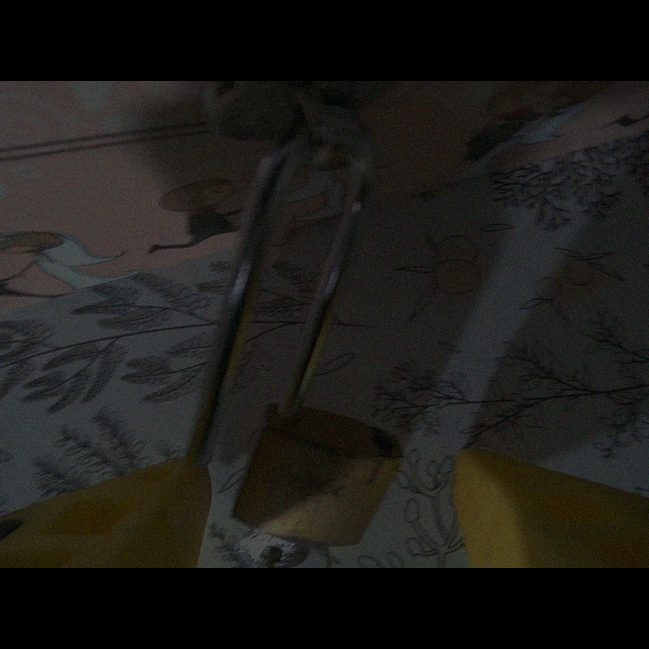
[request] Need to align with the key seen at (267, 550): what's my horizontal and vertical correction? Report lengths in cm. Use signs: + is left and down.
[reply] [1.6, 1.8]
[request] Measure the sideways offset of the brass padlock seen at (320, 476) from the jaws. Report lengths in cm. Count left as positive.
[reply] 0.3
